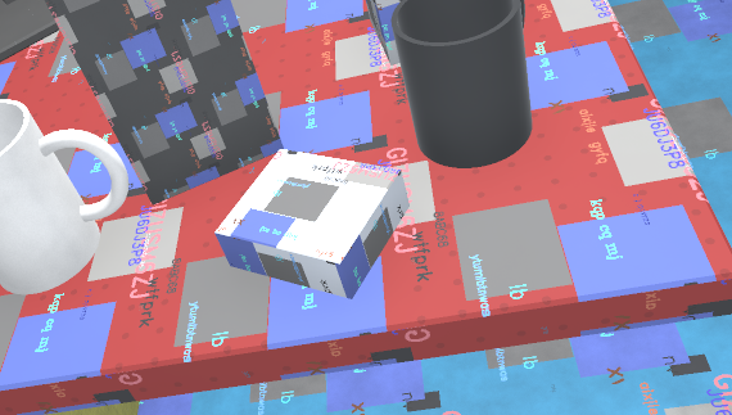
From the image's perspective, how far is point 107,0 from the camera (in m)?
0.427

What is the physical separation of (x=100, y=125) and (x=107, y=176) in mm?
65

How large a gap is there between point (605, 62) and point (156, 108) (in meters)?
0.271

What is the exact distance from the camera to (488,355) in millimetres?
1291

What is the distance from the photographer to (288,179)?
0.459 metres

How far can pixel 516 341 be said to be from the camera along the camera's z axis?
0.415 metres

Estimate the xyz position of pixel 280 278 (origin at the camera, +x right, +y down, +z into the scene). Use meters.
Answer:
(-0.045, 0.038, 0.442)

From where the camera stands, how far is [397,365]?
4.302ft

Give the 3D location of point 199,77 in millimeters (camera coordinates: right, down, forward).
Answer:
(-95, -74, 473)

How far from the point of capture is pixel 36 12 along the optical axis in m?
0.735

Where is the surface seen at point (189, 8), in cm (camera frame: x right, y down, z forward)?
(-9.5, -10.8, 44.7)

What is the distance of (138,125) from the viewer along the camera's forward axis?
476 millimetres

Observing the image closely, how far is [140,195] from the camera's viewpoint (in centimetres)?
52.3

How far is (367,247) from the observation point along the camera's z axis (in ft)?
1.404
